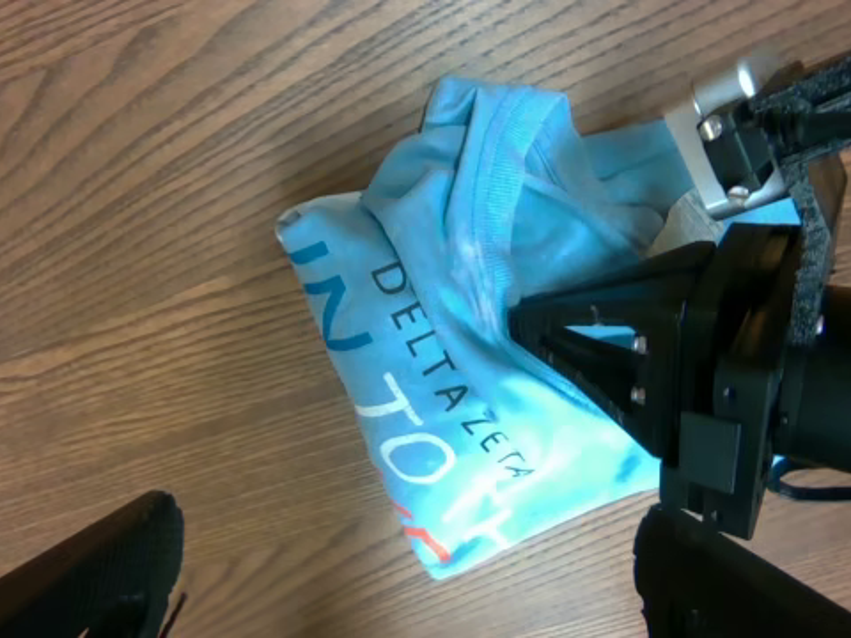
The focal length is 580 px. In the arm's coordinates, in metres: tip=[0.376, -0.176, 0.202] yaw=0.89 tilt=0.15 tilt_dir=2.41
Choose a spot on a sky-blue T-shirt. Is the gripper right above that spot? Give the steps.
Sky-blue T-shirt: at (429, 266)
Spot straight below the gripper: (410, 289)
Gap right in the picture: about 0.008 m
Gap up in the picture: about 0.009 m
Picture right, in the arm's axes = (cos(yaw), sin(yaw)) = (cos(0.89), sin(0.89)) = (0.629, 0.777)
Picture up, in the arm's axes = (-sin(yaw), cos(yaw)) = (-0.777, 0.629)
Move = gap right * picture right + gap up * picture up = 0.008 * (0.629, 0.777) + 0.009 * (-0.777, 0.629) = (-0.002, 0.012) m
New position = tip + move = (0.376, -0.176) + (-0.002, 0.012) = (0.374, -0.164) m
Length of the move = sqrt((-0.002)^2 + 0.012^2) = 0.012 m
Lined up (within 0.02 m)? 0.012 < 0.02, so yes
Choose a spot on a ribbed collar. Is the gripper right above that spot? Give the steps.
Ribbed collar: at (509, 169)
Spot straight below the gripper: (410, 289)
Gap right in the picture: about 0.041 m
Gap up in the picture: about 0.048 m
Picture right, in the arm's axes = (cos(yaw), sin(yaw)) = (cos(0.89), sin(0.89)) = (0.629, 0.777)
Picture up, in the arm's axes = (-sin(yaw), cos(yaw)) = (-0.777, 0.629)
Move = gap right * picture right + gap up * picture up = 0.041 * (0.629, 0.777) + 0.048 * (-0.777, 0.629) = (-0.012, 0.062) m
New position = tip + move = (0.376, -0.176) + (-0.012, 0.062) = (0.364, -0.114) m
Length of the move = sqrt((-0.012)^2 + 0.062^2) = 0.063 m
Lined up (within 0.02 m)? 0.063 >= 0.02, so no
